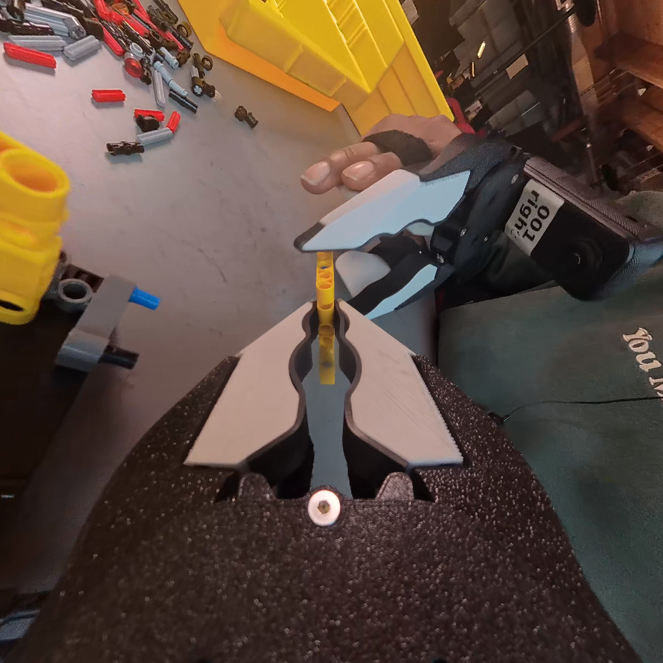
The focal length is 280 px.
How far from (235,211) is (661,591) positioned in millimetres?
343

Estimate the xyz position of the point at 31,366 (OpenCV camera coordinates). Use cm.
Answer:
(-7.9, 0.9, 7.3)

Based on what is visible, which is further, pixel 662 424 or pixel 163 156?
pixel 662 424

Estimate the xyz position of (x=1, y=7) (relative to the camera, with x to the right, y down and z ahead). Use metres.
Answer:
(-0.138, -0.135, 0.116)

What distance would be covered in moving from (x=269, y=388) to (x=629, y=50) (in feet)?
22.421

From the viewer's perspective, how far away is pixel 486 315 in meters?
0.317

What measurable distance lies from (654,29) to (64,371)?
659.9cm

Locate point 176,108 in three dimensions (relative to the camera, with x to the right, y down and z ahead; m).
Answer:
(-0.096, -0.138, 0.172)

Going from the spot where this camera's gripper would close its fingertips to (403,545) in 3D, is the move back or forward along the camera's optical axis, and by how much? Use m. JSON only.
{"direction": "back", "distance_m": 0.105}

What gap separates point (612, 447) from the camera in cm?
20.0

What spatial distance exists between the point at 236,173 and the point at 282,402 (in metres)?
0.180

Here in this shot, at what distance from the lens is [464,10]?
4.081 metres

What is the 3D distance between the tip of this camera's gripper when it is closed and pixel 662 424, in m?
0.244

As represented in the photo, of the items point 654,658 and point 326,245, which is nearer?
point 326,245

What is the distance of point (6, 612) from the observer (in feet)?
0.213

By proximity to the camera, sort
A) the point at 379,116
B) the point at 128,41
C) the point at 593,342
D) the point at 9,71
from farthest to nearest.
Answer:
the point at 379,116 > the point at 593,342 > the point at 128,41 > the point at 9,71

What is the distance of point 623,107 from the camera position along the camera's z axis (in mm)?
4386

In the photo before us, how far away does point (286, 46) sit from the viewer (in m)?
0.218

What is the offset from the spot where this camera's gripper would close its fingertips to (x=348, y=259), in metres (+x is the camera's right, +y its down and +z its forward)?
(0.013, -0.040, 0.059)

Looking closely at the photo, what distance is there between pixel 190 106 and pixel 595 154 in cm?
709.7

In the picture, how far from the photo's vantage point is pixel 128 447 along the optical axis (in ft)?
0.334

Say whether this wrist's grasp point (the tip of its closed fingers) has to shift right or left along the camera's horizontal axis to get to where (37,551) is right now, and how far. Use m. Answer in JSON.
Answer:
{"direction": "left", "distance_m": 0.084}

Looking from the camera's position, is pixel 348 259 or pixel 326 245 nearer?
pixel 326 245

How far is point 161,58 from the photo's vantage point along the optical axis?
17.0cm

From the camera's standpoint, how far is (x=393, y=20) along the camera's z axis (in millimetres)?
299

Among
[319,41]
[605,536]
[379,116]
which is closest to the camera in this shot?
[605,536]

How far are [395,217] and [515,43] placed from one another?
6438 mm
